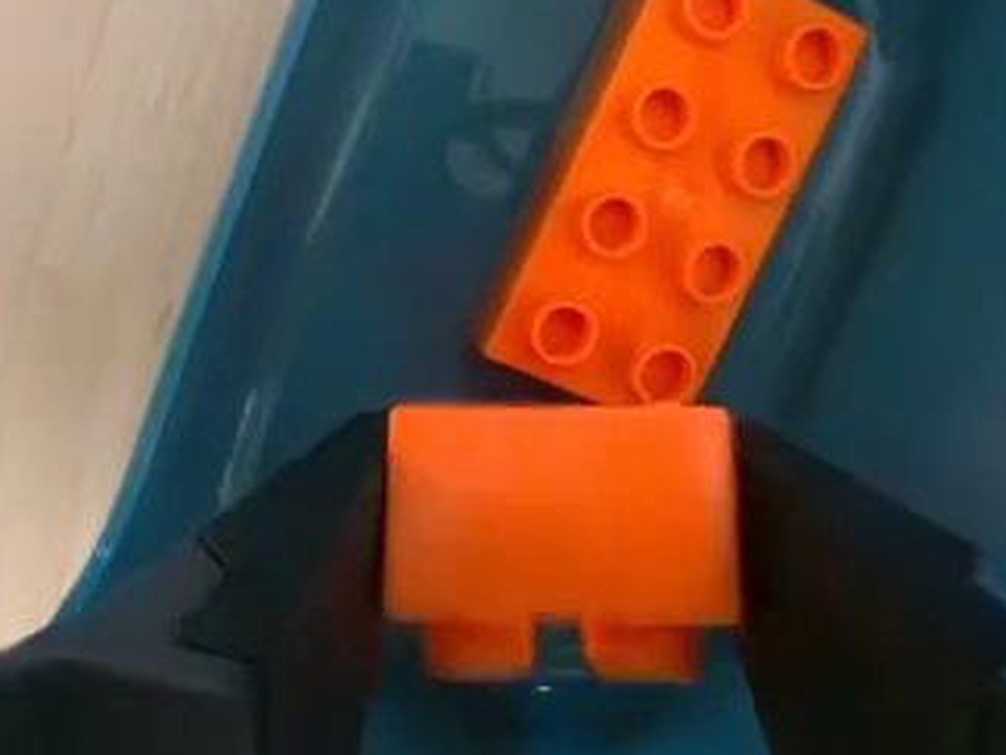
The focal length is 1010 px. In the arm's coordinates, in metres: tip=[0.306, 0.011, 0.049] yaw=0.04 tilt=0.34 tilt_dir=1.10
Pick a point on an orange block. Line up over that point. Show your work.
Orange block: at (566, 532)
Going straight down, the gripper lands at: (558, 460)
Error right in the image ~ -0.004 m
Error up in the image ~ -0.002 m
Image right, in the arm's axes = (cos(yaw), sin(yaw)) = (cos(0.04), sin(0.04)) = (0.999, 0.040)
Image up, in the arm's axes = (-sin(yaw), cos(yaw)) = (-0.040, 0.999)
Move = error right * image right + error up * image up = -0.004 * (0.999, 0.040) + (-0.002) * (-0.040, 0.999) = (-0.004, -0.002) m
Target = tip + move = (0.306, 0.011) + (-0.004, -0.002) = (0.302, 0.009) m
Distance to move = sqrt((-0.004)**2 + (-0.002)**2) = 0.004 m
Lined up to begin with (within 0.02 m)? 0.004 < 0.02, so yes
